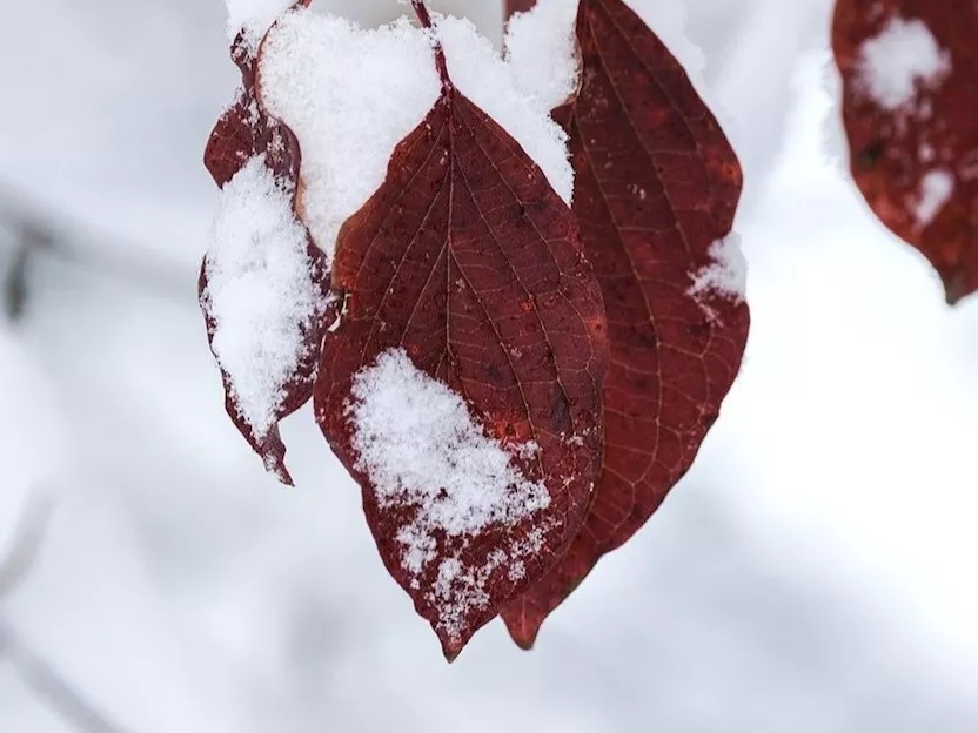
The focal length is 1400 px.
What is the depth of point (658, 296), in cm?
14.3
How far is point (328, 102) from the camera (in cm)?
14.2
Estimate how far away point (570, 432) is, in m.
0.132
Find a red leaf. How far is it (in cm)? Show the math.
Pixel: (647, 276)
Edges: (527, 643), (654, 37)
Span in pixels = √((654 - 527)² + (643 - 37)²) = 619 px
True span ≈ 6.3 cm
Distance = focal length × true span / span in pixels = 1400 × 6.3 / 619 = 14.2 cm
